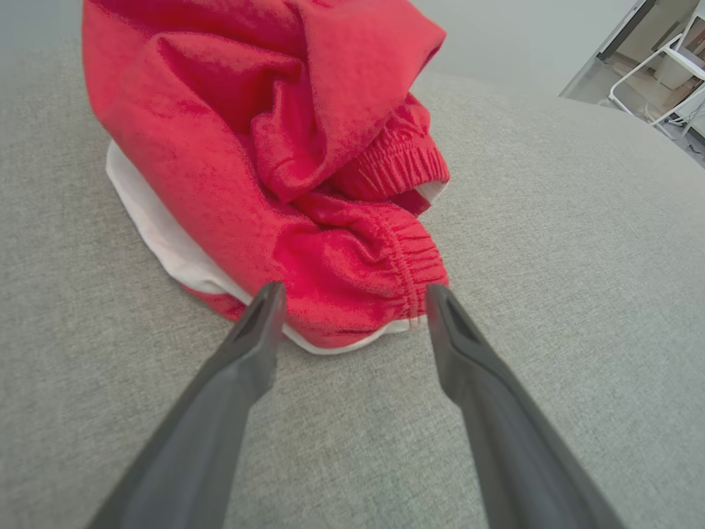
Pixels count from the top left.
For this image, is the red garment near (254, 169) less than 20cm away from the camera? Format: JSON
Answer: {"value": true}
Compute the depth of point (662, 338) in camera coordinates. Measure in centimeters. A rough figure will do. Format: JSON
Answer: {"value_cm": 24}
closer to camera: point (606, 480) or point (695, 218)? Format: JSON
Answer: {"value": "point (606, 480)"}
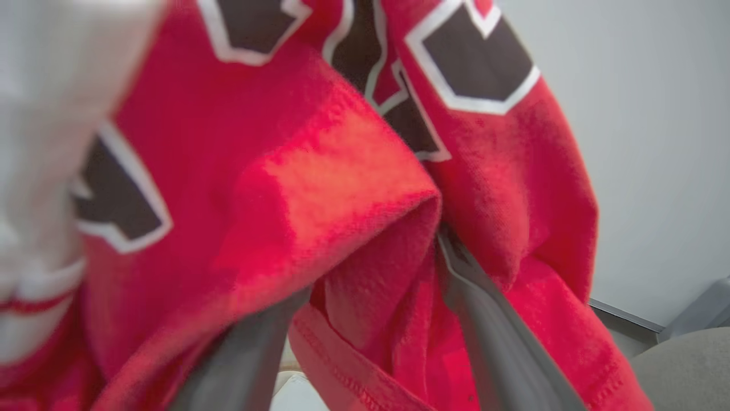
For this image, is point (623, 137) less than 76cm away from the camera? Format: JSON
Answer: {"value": true}
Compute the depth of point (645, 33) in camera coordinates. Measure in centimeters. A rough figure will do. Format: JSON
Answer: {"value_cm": 36}
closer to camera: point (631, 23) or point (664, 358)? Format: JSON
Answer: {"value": "point (664, 358)"}
